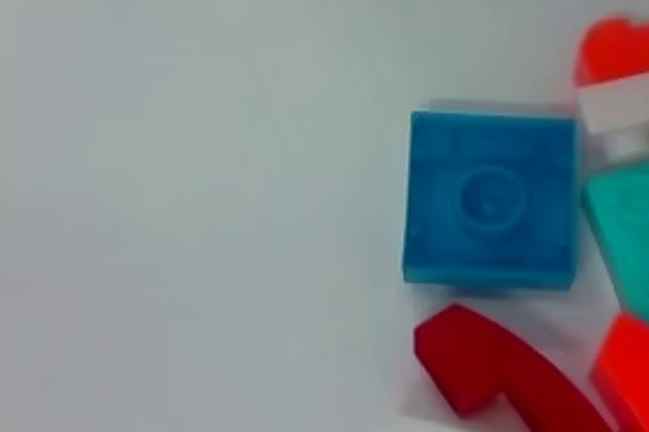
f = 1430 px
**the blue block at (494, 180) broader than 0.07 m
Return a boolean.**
False

